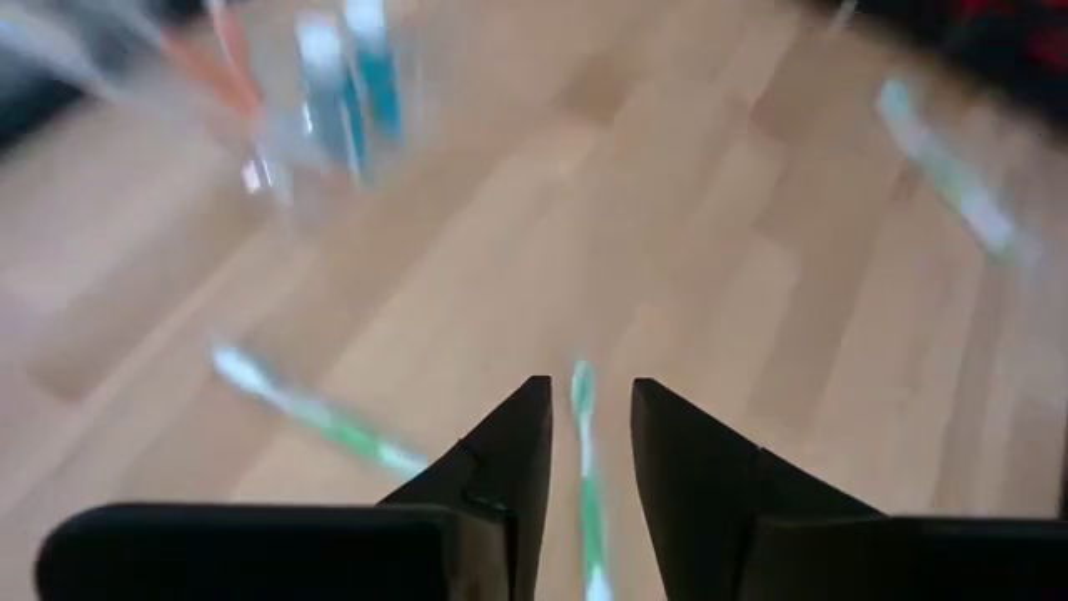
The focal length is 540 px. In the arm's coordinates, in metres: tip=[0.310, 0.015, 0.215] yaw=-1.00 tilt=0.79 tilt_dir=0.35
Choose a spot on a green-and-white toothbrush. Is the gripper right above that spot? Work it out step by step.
Green-and-white toothbrush: at (583, 451)
Going straight down, the gripper lands at: (473, 495)
Offset right in the image ≈ 0.064 m
Offset up in the image ≈ 0.026 m
Image right, in the arm's axes = (cos(yaw), sin(yaw)) = (cos(-1.00), sin(-1.00)) = (0.540, -0.841)
Image up, in the arm's axes = (-sin(yaw), cos(yaw)) = (0.841, 0.540)
Move = offset right · image right + offset up · image up = 0.064 · (0.540, -0.841) + 0.026 · (0.841, 0.540) = (0.056, -0.040) m
Target = tip + move = (0.310, 0.015) + (0.056, -0.040) = (0.366, -0.025) m
Length of the move = √(0.056² + (-0.040)²) = 0.069 m
Lined up (within 0.02 m)? 0.069 ≥ 0.02, so no
